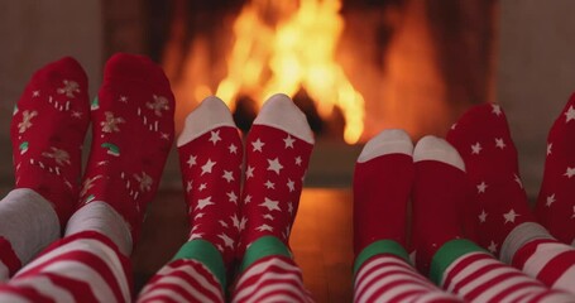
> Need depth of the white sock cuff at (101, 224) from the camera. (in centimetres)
153.8cm
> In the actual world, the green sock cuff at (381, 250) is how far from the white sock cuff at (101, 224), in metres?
0.376m
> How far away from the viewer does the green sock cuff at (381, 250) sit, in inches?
63.6in
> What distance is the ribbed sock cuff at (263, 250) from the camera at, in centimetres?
156.6cm
